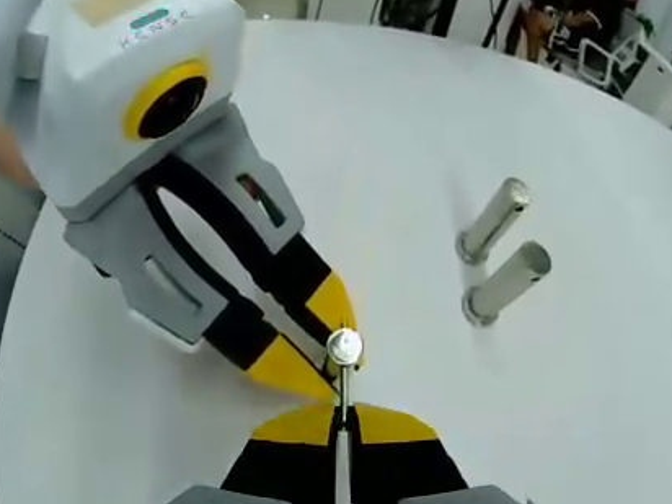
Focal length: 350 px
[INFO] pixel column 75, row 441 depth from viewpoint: 12.6 cm
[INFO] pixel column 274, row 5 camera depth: 210.4 cm
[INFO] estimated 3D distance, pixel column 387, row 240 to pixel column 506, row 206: 7.8 cm
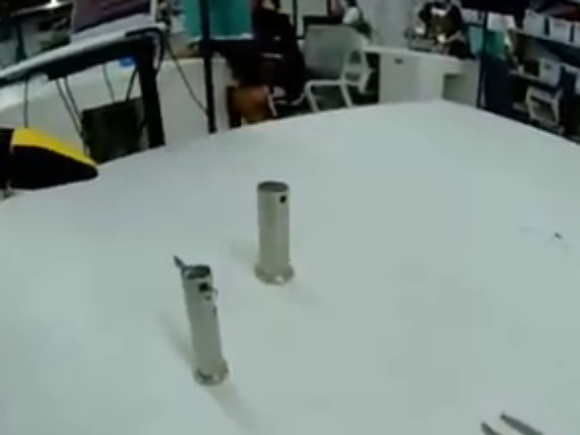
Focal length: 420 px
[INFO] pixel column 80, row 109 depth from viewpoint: 177.1 cm
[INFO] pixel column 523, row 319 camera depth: 24.3 cm
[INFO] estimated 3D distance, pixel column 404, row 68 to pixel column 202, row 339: 354.4 cm
